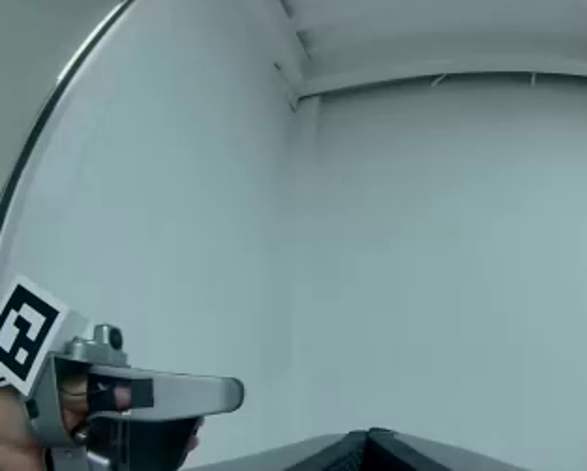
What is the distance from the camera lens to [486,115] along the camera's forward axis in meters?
1.23

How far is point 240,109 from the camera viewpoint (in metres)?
1.25

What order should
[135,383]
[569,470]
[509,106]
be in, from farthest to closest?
[509,106]
[569,470]
[135,383]

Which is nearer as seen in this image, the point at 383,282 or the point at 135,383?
the point at 135,383

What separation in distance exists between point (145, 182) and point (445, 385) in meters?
1.26

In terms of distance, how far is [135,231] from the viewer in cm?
79.5

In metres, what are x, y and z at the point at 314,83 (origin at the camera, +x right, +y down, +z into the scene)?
(0.086, -0.883, 1.599)

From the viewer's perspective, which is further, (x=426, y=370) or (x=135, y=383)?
(x=426, y=370)

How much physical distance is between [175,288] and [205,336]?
20.0 cm

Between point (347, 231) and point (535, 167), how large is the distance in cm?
97.1

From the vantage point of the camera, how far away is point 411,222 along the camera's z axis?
3.934ft

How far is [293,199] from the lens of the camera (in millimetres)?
1477

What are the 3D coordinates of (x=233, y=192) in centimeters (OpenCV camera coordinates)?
(-24.2, -17.3, 117.8)

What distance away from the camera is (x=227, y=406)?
0.19 meters

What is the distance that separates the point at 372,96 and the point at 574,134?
114.4 cm

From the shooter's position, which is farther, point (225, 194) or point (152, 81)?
point (225, 194)

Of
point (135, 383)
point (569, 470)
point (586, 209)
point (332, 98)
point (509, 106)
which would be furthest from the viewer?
point (332, 98)

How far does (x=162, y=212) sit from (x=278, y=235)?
636 millimetres

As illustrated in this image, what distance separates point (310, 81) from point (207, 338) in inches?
56.50

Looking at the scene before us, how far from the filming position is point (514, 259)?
3.094 ft

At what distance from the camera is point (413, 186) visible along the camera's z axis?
1.26 metres

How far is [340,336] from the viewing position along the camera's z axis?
115.7 cm

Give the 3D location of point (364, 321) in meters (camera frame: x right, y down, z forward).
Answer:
(0.293, 0.365, 1.134)
